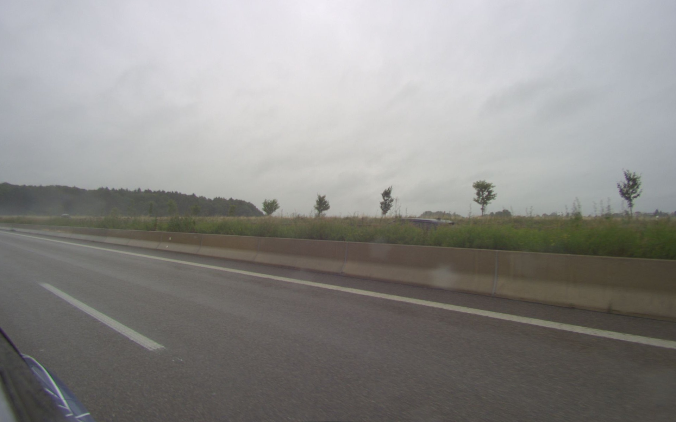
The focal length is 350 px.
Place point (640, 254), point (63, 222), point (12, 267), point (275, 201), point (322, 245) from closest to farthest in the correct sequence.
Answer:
1. point (640, 254)
2. point (322, 245)
3. point (12, 267)
4. point (63, 222)
5. point (275, 201)

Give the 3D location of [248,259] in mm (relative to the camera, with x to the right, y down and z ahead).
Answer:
(-2611, 1494, 10869)

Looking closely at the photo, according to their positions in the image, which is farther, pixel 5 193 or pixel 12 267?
pixel 12 267

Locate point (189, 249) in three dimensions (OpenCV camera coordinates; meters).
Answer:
(-5.51, 1.48, 13.57)

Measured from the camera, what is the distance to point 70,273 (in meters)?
9.45

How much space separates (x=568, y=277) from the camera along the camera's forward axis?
18.4 feet

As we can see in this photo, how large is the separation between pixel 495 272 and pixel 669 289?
2251 millimetres

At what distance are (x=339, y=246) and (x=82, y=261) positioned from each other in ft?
30.8

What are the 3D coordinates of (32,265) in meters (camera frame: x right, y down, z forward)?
(-9.55, 1.72, 11.18)

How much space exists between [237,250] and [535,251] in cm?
871

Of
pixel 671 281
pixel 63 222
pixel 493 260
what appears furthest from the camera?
pixel 63 222

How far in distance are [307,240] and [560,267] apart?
232 inches

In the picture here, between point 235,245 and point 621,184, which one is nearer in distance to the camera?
point 235,245

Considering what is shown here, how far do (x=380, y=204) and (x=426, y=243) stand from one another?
99.2 feet

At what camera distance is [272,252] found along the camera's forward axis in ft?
34.0

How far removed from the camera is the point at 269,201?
167 feet

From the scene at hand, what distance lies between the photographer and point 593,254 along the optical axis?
17.9 ft

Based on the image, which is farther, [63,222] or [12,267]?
[63,222]

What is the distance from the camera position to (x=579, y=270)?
549 cm

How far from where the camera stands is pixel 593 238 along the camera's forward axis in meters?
5.63

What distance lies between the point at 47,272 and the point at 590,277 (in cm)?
1222

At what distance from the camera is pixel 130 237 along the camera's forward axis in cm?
1775

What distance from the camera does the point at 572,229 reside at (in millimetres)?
6083
